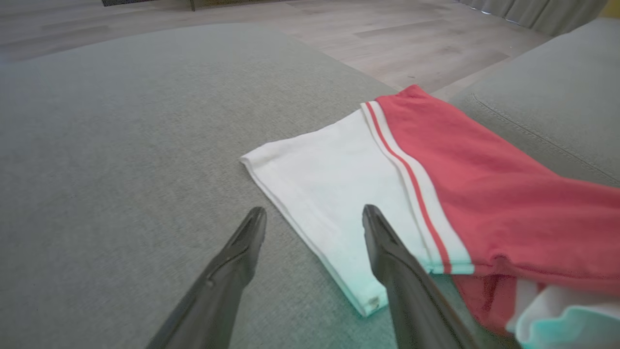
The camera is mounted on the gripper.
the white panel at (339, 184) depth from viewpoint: 0.161 meters.
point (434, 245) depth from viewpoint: 0.125 meters.
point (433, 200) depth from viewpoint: 0.145 meters.
